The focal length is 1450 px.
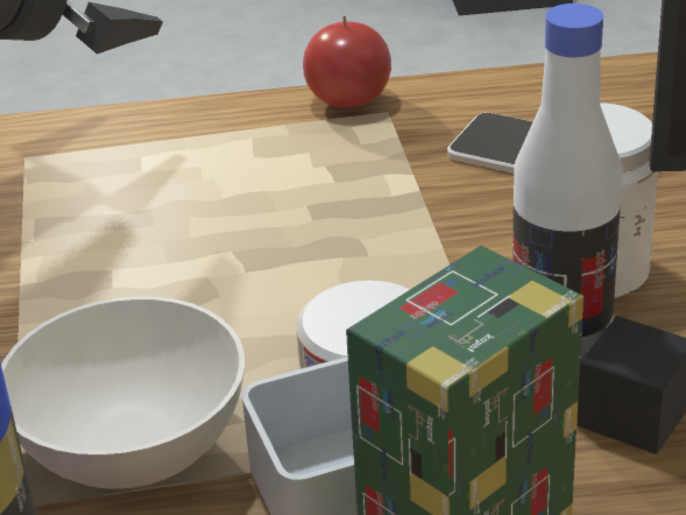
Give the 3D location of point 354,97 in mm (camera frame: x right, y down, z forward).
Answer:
(9, -126, 1141)

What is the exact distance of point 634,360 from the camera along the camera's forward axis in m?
0.812

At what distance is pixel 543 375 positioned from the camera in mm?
658

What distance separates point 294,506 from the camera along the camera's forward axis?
749mm

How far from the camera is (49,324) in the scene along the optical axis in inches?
33.56

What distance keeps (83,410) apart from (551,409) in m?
0.313

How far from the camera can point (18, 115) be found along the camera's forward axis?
3.910 feet

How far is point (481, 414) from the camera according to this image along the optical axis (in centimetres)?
63.3

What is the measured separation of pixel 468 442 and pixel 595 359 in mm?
201

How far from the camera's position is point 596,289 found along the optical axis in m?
0.831

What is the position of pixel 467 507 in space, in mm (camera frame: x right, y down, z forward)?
(56, 112, 655)

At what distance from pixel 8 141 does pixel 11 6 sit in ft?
0.628

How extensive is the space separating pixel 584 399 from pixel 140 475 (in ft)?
0.832

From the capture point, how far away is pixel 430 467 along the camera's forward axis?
0.641m

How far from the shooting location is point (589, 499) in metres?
0.794

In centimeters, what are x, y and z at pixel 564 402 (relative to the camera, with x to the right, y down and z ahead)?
(10.3, 6.8, 68.1)
